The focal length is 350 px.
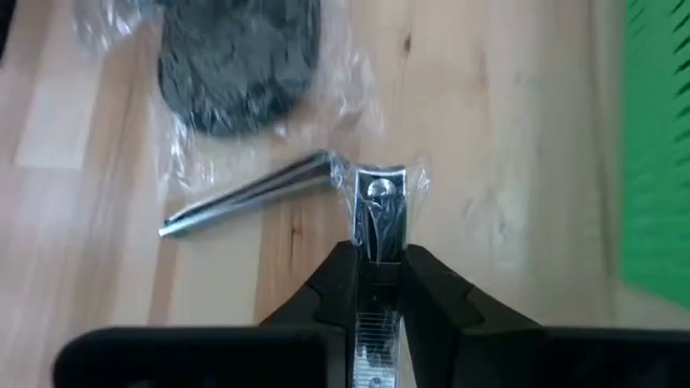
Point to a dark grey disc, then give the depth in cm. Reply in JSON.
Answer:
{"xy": [239, 58], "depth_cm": 15.1}

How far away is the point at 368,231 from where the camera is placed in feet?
0.326

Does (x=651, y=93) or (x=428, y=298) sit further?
(x=651, y=93)

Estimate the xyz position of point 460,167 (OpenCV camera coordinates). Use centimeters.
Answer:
(4.6, -1.2, 13.8)

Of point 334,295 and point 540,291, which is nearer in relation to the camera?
point 334,295

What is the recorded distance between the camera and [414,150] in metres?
0.142

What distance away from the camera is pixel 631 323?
12.2 cm

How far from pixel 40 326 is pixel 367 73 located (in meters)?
0.172

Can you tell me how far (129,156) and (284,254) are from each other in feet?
0.274

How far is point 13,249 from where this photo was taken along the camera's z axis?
0.491 feet

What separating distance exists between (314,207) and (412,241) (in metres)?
0.041

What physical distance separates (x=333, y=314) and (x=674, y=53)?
5.10 inches

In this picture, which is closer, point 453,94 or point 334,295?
point 334,295

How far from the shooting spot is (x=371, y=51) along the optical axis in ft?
0.498

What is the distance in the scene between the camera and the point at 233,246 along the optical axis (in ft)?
0.463

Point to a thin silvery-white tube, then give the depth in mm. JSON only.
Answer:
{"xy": [246, 194], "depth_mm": 144}

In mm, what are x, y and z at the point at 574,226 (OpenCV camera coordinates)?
(86, 11, 130)

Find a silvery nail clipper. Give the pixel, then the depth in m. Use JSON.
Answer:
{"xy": [377, 220], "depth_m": 0.099}

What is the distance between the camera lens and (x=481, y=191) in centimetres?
13.6

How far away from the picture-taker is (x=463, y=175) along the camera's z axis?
13.8cm
